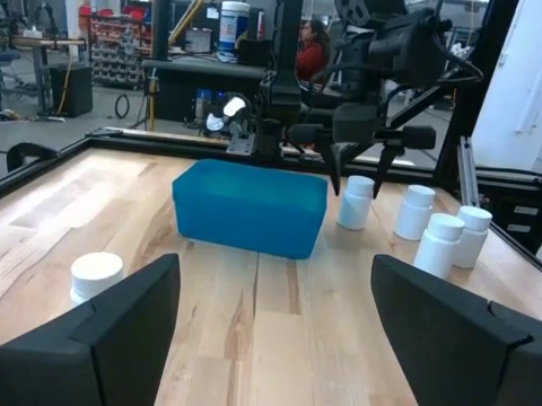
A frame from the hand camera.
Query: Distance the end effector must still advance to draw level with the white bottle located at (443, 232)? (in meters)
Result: 0.288
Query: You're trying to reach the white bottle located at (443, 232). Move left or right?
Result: right
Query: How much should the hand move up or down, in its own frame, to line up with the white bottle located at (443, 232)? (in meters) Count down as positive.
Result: 0.116
